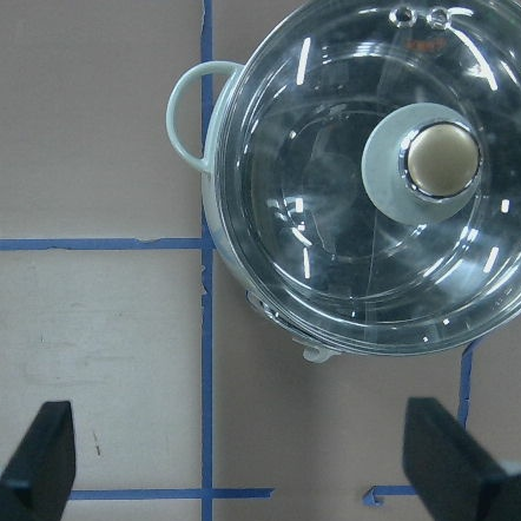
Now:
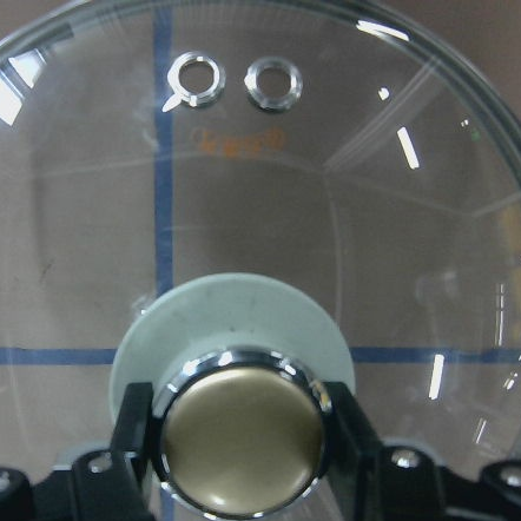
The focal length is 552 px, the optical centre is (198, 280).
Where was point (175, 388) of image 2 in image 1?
moved
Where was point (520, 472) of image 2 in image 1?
on the gripper
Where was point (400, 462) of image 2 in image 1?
on the gripper
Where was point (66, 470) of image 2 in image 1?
on the gripper
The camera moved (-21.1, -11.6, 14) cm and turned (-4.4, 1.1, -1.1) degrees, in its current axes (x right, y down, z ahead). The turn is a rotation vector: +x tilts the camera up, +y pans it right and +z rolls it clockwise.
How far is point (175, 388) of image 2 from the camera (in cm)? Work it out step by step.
Same point in image 1: it moved, so can't triangulate
Estimated depth ≈ 13.1 cm
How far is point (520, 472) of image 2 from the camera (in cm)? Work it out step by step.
Same point in image 1: it moves with the camera, so can't triangulate
Estimated depth ≈ 10.3 cm
